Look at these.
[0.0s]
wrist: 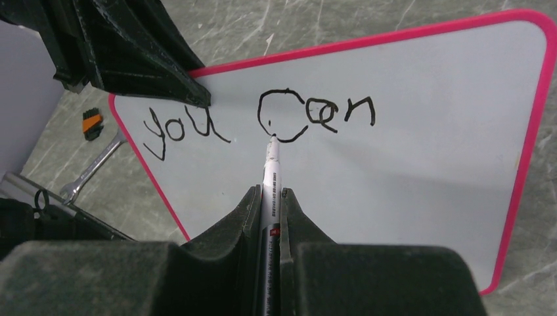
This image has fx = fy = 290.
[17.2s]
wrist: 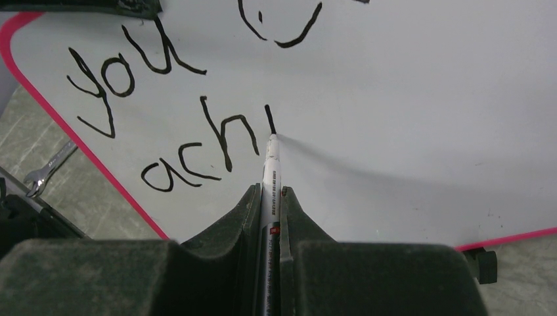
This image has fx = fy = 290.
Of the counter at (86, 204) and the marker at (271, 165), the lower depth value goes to the marker.
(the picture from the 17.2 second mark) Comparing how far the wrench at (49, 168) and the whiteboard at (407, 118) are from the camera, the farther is the wrench.
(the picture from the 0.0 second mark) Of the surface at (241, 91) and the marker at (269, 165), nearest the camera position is the marker at (269, 165).
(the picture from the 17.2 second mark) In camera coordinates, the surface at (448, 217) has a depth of 21 cm.
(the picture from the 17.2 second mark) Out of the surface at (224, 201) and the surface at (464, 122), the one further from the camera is the surface at (224, 201).
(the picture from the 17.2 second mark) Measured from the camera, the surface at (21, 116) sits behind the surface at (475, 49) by 38 cm.
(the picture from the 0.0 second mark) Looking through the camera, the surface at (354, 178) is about 25 cm away.
